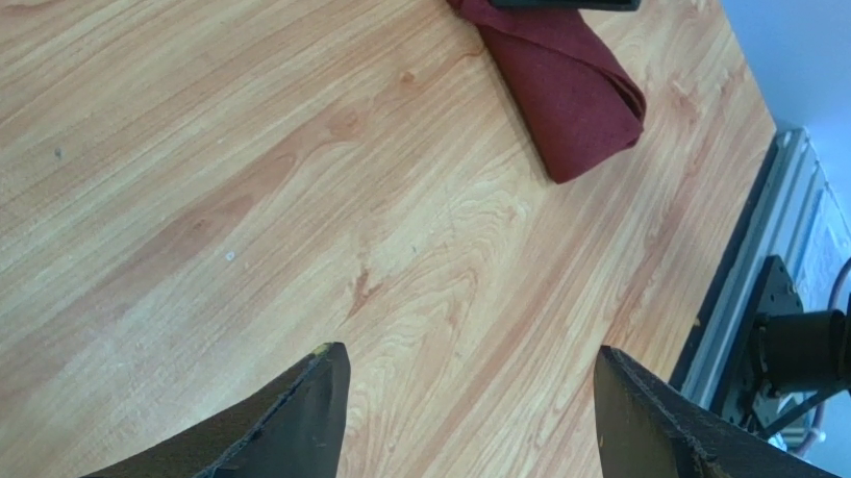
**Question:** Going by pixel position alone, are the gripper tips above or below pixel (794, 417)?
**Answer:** The gripper tips appear above pixel (794, 417) in the image.

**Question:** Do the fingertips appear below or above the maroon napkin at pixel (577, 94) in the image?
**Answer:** The fingertips appear below the maroon napkin at pixel (577, 94) in the image.

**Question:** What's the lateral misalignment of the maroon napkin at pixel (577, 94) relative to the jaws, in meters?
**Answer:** Probably 0.056 meters right.

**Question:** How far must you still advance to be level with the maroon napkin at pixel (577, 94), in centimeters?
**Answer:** Around 23.8 centimeters forward.

